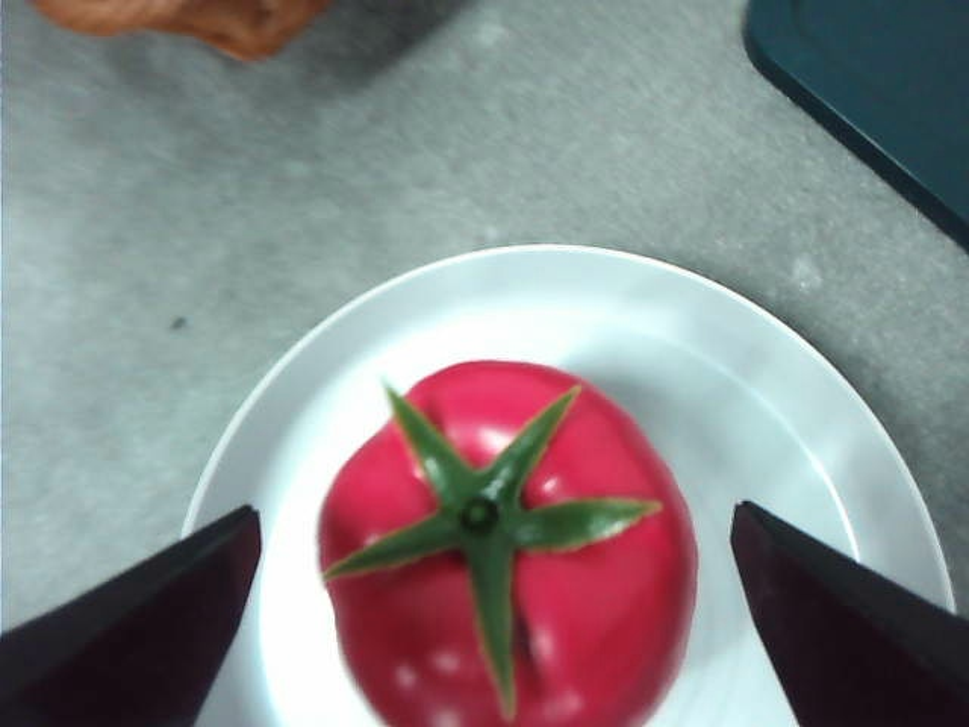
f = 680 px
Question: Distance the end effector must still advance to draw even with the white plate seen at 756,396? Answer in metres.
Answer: Around 0.056 metres.

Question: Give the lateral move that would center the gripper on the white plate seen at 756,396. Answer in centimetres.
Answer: Right by 6.6 centimetres.

